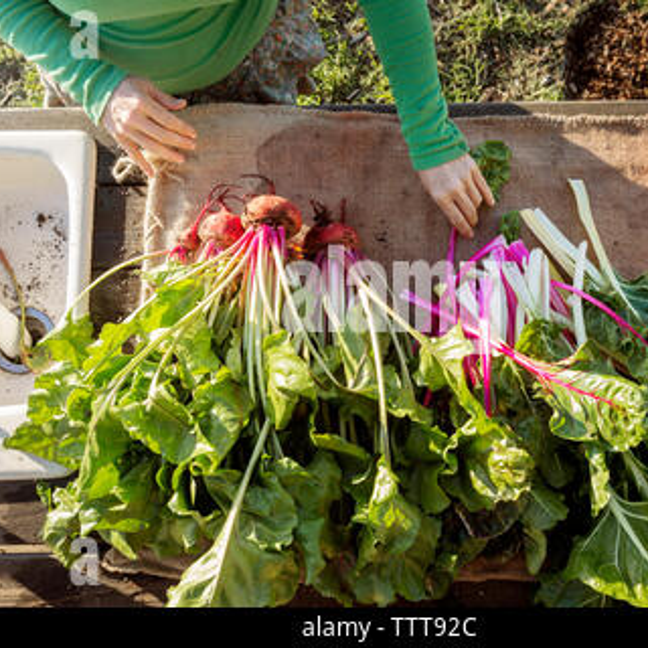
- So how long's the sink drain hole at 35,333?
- Around 11.3 centimetres long.
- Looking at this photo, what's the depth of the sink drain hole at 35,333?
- Estimated at 149.7 centimetres.
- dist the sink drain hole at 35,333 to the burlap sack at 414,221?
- approx 63.8 centimetres
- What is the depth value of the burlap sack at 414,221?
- 145.9 centimetres.
